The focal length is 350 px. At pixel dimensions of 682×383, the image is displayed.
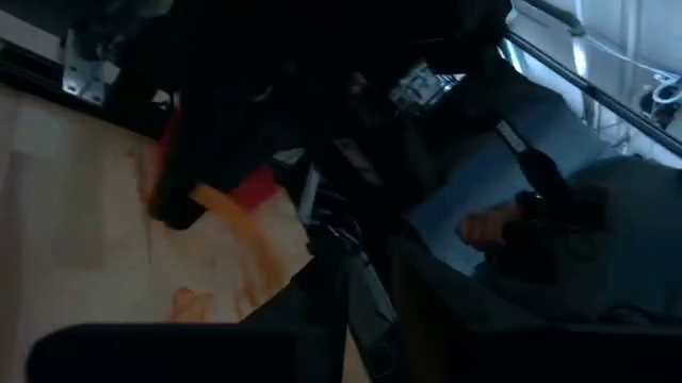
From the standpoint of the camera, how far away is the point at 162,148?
563 mm

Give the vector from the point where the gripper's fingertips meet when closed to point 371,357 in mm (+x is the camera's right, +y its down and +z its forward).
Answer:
(35, 248, 452)

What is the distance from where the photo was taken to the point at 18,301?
0.292m

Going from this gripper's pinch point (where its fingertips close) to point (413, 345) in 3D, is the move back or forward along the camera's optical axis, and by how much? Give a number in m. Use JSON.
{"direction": "back", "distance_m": 0.025}

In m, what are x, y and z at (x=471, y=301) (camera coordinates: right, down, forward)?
(0.024, 0.020, 0.066)

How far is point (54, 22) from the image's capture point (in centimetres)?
57.7

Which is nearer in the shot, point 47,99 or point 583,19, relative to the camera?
point 47,99

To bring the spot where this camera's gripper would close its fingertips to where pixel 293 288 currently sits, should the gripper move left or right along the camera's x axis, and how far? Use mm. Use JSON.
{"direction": "left", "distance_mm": 20}

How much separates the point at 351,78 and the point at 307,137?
1.23 inches

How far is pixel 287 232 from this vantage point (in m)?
0.675

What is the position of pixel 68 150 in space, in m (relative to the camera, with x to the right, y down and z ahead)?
(-0.349, -0.057, 0.434)

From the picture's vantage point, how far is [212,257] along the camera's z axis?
1.592 feet

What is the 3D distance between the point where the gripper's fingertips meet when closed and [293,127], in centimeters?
6.0

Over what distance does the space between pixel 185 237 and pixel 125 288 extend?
120 millimetres

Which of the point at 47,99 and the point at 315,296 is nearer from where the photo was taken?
the point at 315,296

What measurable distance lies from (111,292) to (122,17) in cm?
52.6

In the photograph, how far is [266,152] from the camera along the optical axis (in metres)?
0.129

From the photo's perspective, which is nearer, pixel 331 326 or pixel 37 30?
pixel 331 326

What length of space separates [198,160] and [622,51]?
4.387m

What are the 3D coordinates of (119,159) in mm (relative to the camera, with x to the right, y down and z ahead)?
(-318, -51, 487)

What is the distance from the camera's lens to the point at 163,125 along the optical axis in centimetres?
57.7

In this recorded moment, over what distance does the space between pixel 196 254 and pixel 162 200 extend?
15.49 inches

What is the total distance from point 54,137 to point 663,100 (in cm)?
425.1

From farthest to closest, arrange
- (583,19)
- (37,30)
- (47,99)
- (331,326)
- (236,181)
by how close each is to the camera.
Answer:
(583,19)
(37,30)
(47,99)
(236,181)
(331,326)

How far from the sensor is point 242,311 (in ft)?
1.510

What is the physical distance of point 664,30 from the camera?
3009mm

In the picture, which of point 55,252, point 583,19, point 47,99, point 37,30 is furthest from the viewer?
point 583,19
